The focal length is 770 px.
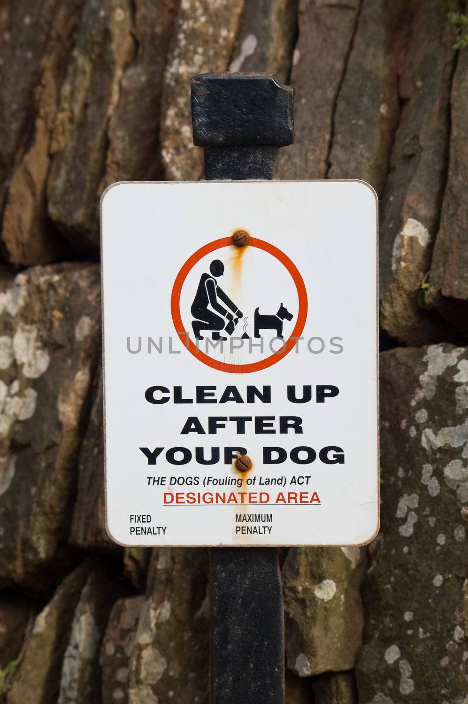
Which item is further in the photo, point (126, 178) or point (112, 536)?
point (126, 178)

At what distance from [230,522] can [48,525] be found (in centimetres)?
173

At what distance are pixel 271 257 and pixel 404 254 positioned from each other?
45.6 inches

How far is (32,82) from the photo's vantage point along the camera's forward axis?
4.23 m

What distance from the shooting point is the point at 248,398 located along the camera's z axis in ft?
6.95

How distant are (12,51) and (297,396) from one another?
10.5 ft

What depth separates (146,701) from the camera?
3060 mm

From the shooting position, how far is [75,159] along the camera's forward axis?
3.96 m

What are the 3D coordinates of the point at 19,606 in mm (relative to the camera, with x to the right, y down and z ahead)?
(-1044, 1238, 3745)

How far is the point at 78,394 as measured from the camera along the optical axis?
3.65 meters

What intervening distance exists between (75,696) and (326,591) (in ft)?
4.02

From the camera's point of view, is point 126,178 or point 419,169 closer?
point 419,169

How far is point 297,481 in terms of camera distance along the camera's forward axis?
2114 mm

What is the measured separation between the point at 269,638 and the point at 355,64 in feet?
8.57

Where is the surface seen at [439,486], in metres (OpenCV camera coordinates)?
(0.77, 0.50, 2.87)

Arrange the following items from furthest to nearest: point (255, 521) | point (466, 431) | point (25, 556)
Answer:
point (25, 556), point (466, 431), point (255, 521)

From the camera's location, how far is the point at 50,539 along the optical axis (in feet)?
11.7

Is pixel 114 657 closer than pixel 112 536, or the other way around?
pixel 112 536

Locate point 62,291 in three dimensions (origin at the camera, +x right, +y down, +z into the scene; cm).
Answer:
(-85, -30, 379)

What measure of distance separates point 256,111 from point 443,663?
201 centimetres

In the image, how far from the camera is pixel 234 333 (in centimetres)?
211

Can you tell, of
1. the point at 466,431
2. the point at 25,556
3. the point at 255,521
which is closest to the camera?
the point at 255,521

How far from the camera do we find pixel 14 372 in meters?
3.77
